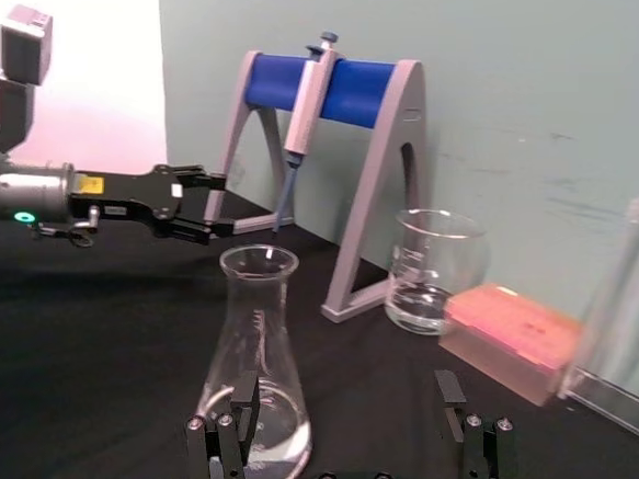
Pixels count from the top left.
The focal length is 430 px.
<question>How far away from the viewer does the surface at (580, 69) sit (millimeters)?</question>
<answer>approx. 388 mm</answer>
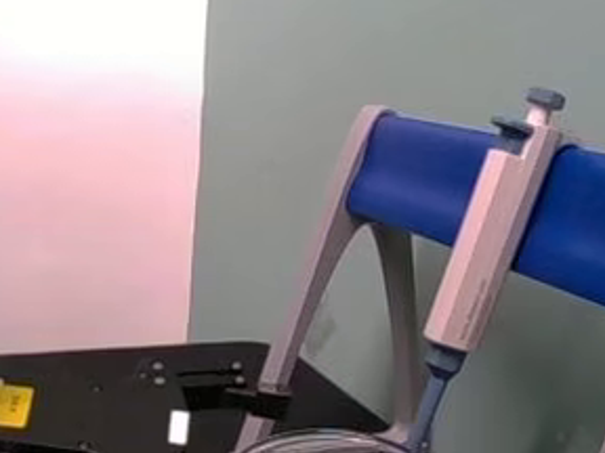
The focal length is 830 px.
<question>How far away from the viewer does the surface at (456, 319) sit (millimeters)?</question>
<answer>approx. 413 mm</answer>
